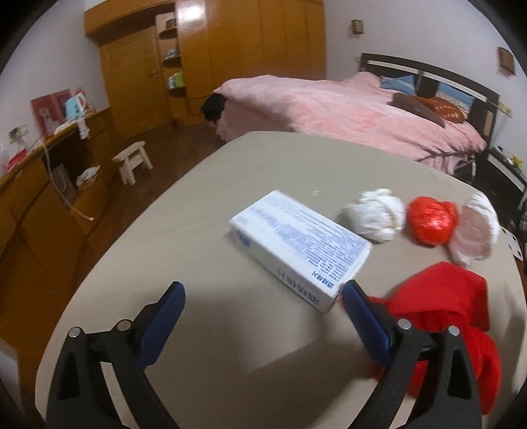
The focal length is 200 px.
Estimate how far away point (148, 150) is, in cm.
194.9
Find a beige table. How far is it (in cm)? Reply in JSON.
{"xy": [184, 251], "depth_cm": 18.4}
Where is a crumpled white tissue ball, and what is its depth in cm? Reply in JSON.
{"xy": [375, 214], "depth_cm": 15.8}
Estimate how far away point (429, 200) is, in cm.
15.9
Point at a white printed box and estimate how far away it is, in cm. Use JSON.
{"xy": [300, 244], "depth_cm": 13.9}
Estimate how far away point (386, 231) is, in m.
0.163
